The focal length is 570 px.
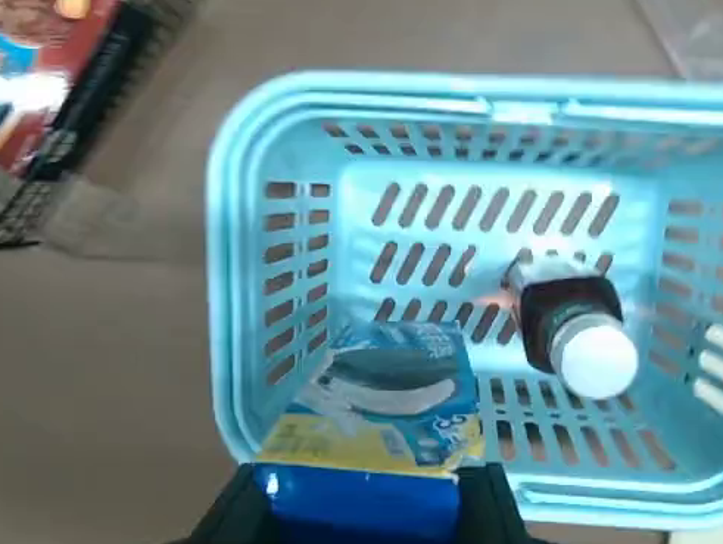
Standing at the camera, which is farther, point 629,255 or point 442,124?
point 629,255

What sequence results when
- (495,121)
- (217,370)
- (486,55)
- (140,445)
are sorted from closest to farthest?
(495,121) < (217,370) < (486,55) < (140,445)

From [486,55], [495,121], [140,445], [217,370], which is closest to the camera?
[495,121]

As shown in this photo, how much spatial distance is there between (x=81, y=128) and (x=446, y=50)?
29.2 centimetres

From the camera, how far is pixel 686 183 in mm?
383

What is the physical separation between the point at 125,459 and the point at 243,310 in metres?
0.311

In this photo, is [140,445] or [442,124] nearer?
[442,124]

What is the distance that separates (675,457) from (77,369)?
1.630ft

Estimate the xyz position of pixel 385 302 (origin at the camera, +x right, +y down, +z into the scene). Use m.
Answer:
(0.020, 0.026, 0.479)

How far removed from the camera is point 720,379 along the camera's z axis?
329 mm

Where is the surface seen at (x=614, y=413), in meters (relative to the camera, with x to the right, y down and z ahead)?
(0.182, 0.101, 0.390)

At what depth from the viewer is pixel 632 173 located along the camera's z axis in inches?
16.72

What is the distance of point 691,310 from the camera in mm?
372

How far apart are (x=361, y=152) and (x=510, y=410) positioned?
0.723 feet

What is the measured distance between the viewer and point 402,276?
474mm

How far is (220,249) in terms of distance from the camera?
0.308m

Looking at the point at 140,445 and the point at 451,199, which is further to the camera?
the point at 140,445

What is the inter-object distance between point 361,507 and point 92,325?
0.471 meters

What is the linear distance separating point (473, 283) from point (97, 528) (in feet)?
1.413

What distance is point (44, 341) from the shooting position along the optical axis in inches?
21.09

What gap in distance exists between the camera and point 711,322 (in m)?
0.346

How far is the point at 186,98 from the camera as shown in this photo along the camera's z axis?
19.07 inches

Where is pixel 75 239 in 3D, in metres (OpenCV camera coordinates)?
(-0.247, -0.027, 0.517)
